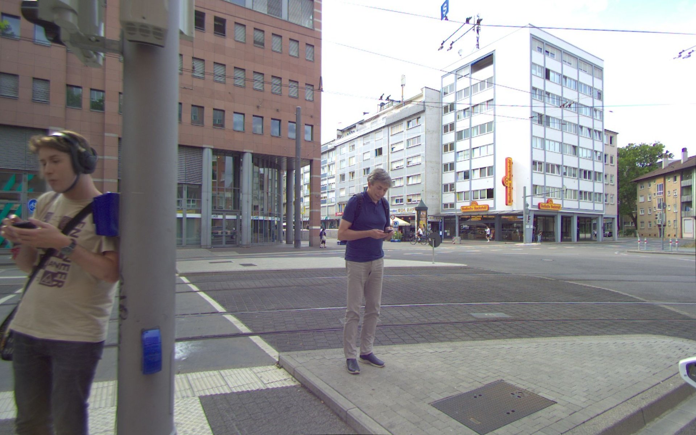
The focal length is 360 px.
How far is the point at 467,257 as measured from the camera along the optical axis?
16.7m

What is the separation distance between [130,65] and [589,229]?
74537mm

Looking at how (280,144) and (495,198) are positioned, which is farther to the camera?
(495,198)

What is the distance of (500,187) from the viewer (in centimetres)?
4497

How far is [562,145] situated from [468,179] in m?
12.4

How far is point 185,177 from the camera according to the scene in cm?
2436

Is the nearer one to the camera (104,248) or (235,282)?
(104,248)

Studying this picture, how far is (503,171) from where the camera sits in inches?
1709

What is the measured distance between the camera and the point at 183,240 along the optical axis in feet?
79.6

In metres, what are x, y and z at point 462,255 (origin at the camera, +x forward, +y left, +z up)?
(17.83, -5.61, -1.71)

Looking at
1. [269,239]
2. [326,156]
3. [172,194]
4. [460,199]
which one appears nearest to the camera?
[172,194]

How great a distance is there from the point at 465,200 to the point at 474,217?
2.71 metres

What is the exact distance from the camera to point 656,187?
74.0 meters

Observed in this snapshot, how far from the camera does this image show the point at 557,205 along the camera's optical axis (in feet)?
147

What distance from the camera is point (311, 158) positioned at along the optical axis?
29.1m

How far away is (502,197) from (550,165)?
6916mm

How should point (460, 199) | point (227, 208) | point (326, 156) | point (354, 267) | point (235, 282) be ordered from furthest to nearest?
point (326, 156) > point (460, 199) > point (227, 208) > point (235, 282) > point (354, 267)

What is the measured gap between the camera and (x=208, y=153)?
81.8 feet

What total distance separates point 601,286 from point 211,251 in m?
19.8

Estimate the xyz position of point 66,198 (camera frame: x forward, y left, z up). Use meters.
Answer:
(1.76, 1.40, 0.10)

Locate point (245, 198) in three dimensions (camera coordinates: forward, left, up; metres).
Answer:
(26.21, 7.73, 1.54)

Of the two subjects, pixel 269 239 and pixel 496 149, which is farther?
pixel 496 149

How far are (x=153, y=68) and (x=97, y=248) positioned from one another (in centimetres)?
86
